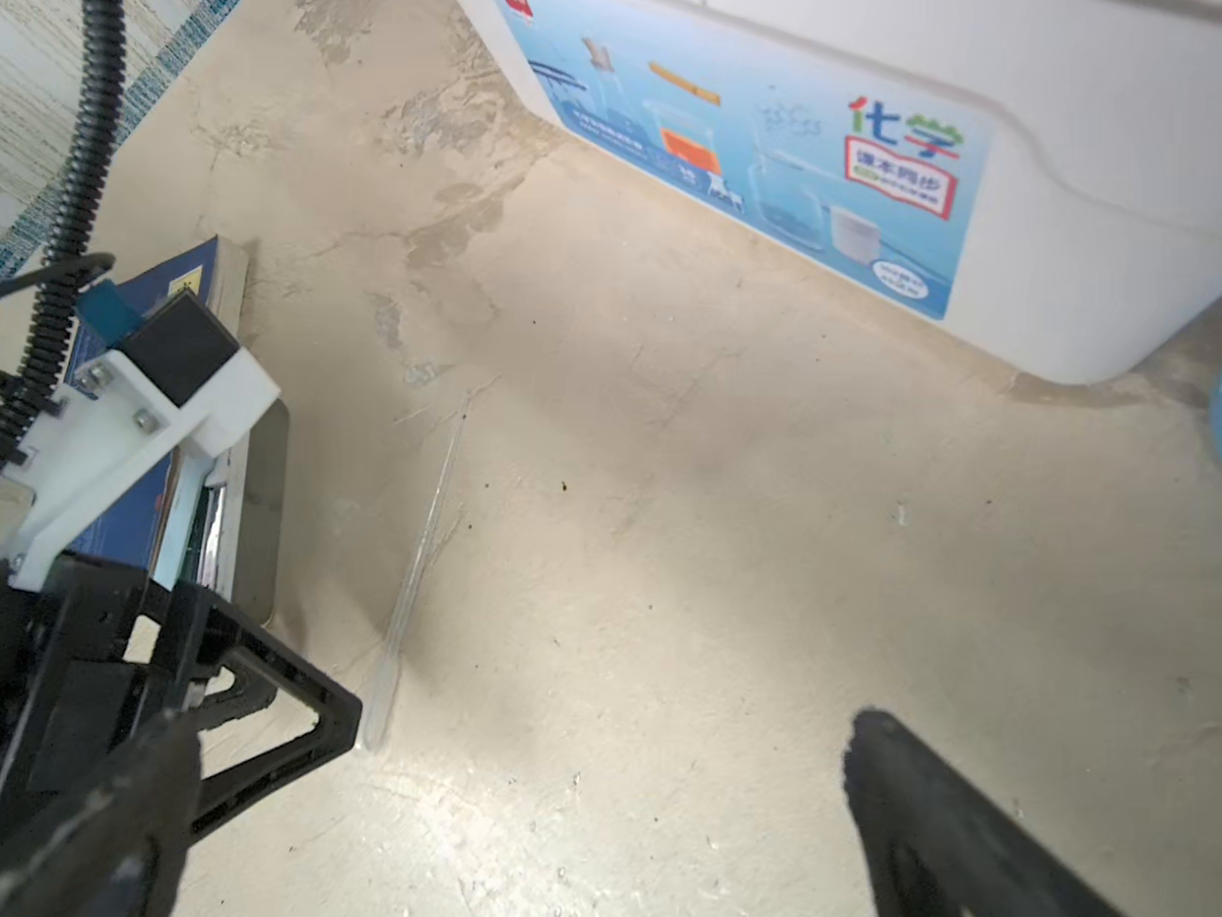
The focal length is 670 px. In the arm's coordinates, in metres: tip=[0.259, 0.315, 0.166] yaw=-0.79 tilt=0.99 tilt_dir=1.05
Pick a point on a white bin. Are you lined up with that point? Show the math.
White bin: pixel (1220, 45)
Spot straight below the gripper: (692, 747)
Offset right in the picture ≈ 0.112 m
Offset up in the picture ≈ 0.086 m
Picture right, in the arm's axes = (cos(yaw), sin(yaw)) = (cos(-0.79), sin(-0.79)) = (0.704, -0.710)
Picture up, in the arm's axes = (-sin(yaw), cos(yaw)) = (0.710, 0.704)
Move = offset right × picture right + offset up × picture up = 0.112 × (0.704, -0.710) + 0.086 × (0.710, 0.704) = (0.140, -0.019) m
Target = tip + move = (0.259, 0.315) + (0.140, -0.019) = (0.399, 0.296) m
Distance to move = √(0.140² + (-0.019)²) = 0.141 m
Lined up (within 0.02 m)? 0.141 ≥ 0.02, so no
